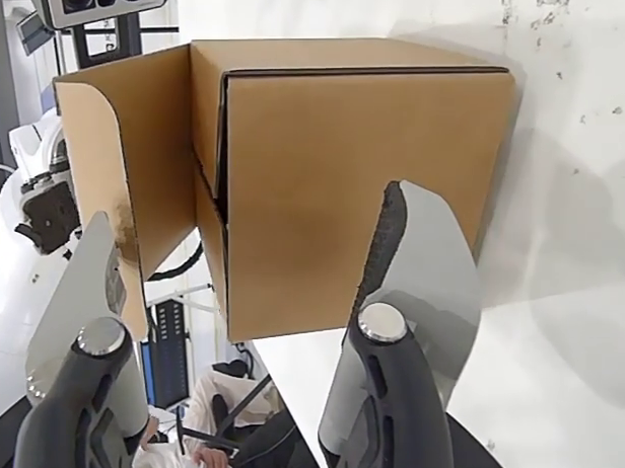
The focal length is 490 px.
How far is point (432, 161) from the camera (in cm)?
13.1
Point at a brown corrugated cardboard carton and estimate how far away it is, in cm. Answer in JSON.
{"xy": [274, 147], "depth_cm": 12.0}
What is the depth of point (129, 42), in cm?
28.2
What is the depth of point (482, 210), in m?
0.14
